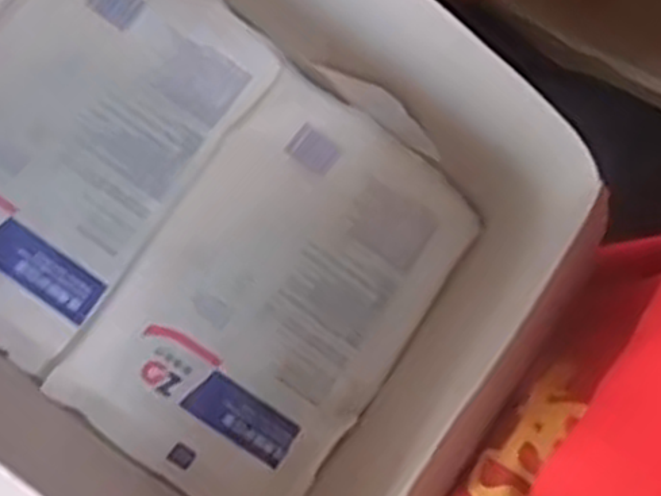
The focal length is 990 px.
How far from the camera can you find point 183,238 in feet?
1.526

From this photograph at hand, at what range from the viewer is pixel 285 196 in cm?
47.9

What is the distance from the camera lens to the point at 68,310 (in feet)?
1.541

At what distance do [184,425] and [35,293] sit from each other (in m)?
0.092

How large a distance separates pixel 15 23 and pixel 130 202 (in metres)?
0.100

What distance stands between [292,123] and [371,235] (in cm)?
6.8

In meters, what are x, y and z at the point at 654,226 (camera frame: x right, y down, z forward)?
(0.156, -0.010, 0.468)

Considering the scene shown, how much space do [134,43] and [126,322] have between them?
0.135 m

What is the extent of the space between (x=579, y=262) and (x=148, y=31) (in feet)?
0.818

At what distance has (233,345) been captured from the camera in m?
0.473

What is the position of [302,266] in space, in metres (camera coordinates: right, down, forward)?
(-0.014, 0.009, 0.480)

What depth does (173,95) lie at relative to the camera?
0.483 meters

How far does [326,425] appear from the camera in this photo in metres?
0.481

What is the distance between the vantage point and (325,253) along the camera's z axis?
0.484m

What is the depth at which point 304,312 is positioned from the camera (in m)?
0.481

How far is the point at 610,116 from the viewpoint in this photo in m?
0.492

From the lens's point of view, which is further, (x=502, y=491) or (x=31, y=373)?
(x=31, y=373)

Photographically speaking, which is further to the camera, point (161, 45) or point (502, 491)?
point (161, 45)

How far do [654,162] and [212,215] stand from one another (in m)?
0.217

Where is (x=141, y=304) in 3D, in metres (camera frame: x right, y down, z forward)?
(-0.087, 0.025, 0.461)
